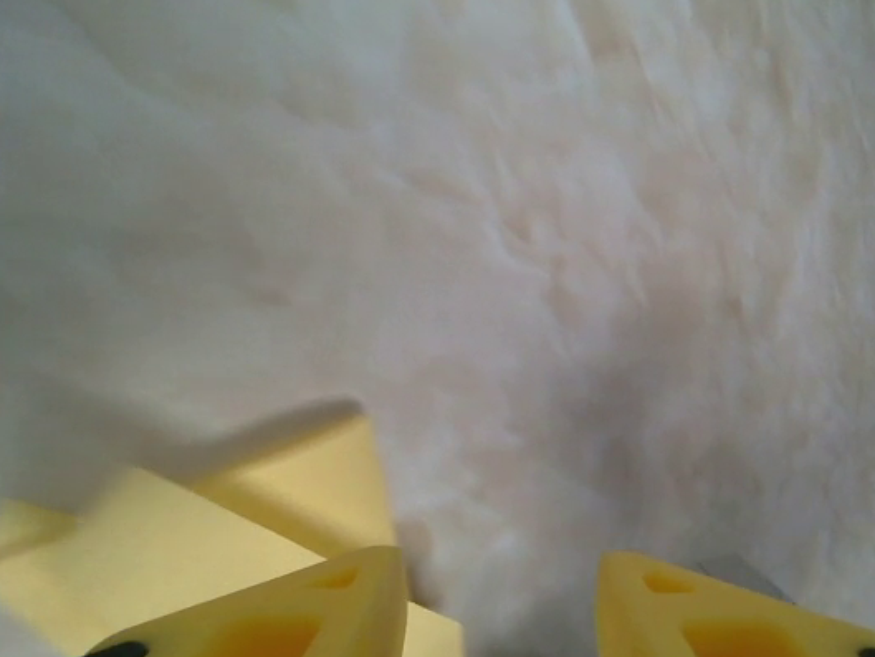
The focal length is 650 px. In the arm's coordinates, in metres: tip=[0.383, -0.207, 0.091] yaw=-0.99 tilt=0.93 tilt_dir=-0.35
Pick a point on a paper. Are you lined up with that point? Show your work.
Paper: at (224, 517)
Where the gripper would land, going straight down: (277, 511)
Offset right in the picture ≈ -0.009 m
Offset up in the picture ≈ 0.000 m
Picture right, in the arm's axes = (cos(yaw), sin(yaw)) = (cos(-0.99), sin(-0.99)) = (0.549, -0.836)
Picture up, in the arm's axes = (-sin(yaw), cos(yaw)) = (0.836, 0.549)
Move = offset right · picture right + offset up · picture up = -0.009 · (0.549, -0.836) + 0.000 · (0.836, 0.549) = (-0.005, 0.008) m
Target = tip + move = (0.383, -0.207) + (-0.005, 0.008) = (0.378, -0.199) m
Distance to move = √((-0.005)² + 0.008²) = 0.009 m
Lined up (within 0.02 m)? 0.009 < 0.02, so yes
